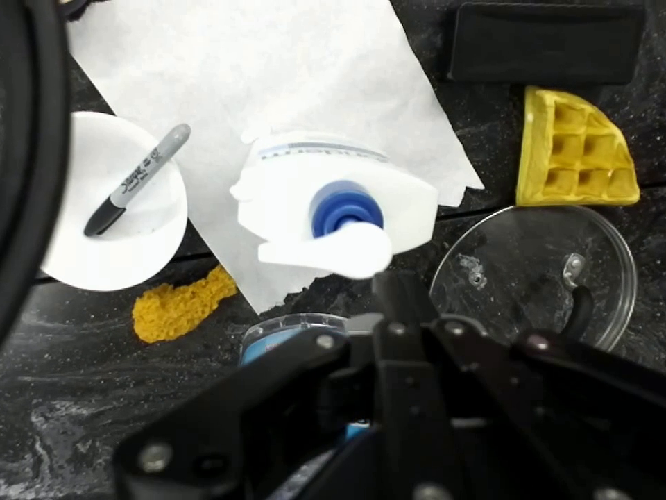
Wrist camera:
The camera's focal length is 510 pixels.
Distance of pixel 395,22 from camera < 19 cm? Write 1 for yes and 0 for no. 0
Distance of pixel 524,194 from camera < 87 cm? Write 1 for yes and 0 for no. 1
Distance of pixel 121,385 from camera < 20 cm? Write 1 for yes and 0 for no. 0
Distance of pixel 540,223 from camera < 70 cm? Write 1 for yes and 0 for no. 1
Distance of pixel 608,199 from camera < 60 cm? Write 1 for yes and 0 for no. 1
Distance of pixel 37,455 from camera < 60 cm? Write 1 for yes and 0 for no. 1
